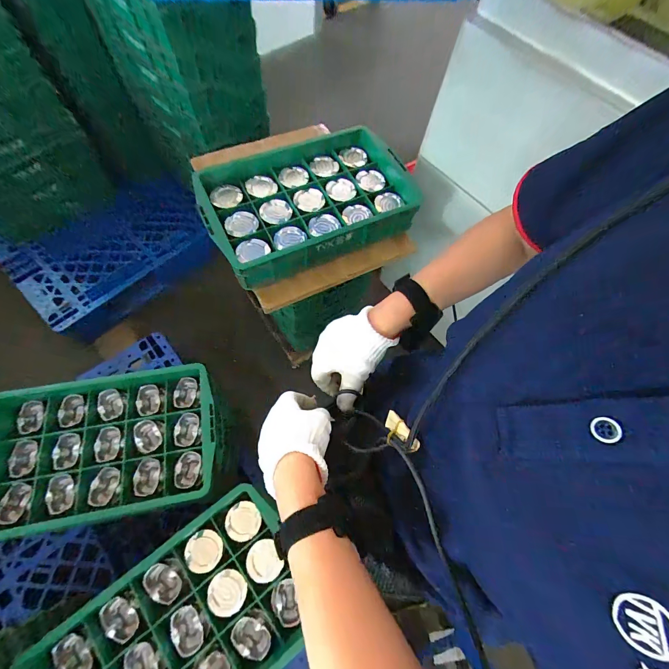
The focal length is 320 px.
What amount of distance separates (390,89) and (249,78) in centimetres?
43.0

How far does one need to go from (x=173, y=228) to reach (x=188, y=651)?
136.8 cm

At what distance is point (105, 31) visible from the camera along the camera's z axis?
941mm

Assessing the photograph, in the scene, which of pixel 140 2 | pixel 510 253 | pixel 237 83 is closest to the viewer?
pixel 510 253

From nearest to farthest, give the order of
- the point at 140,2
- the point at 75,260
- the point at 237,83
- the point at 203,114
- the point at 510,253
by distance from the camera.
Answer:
the point at 510,253 < the point at 140,2 < the point at 237,83 < the point at 203,114 < the point at 75,260

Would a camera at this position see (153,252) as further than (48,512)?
Yes

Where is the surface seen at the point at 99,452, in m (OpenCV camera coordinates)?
(-0.563, 0.283, 0.771)

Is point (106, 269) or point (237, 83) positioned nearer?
point (237, 83)

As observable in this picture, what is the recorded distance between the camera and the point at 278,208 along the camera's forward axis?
793 mm

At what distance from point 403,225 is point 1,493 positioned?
1.112m

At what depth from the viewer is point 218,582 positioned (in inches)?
26.58

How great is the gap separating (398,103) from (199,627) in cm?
157.6

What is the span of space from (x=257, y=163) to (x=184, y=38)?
0.393 meters

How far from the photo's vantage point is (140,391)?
0.828m

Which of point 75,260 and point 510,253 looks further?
point 75,260

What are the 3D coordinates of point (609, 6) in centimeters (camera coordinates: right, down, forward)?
(78.1, -93.2, 91.3)

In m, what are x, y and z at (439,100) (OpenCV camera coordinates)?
(0.240, -0.534, 0.736)

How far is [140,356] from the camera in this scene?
3.925 feet

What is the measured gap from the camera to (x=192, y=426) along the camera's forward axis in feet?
2.731

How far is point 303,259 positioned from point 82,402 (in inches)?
26.45

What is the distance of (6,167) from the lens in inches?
43.68

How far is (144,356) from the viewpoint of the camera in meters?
1.195

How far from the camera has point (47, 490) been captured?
73.7cm
